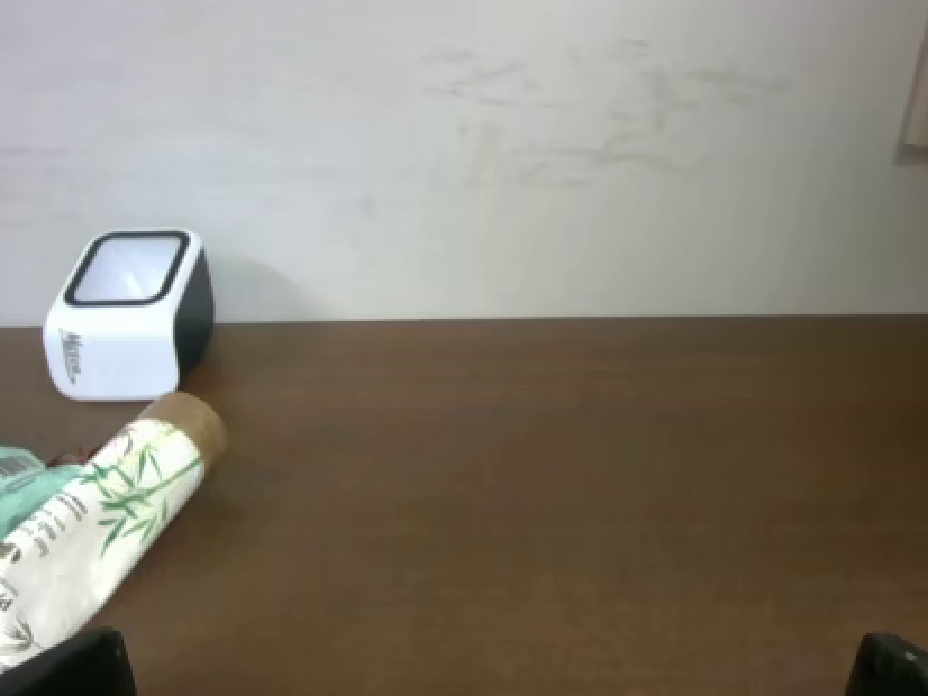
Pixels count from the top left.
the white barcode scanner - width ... 115 mm
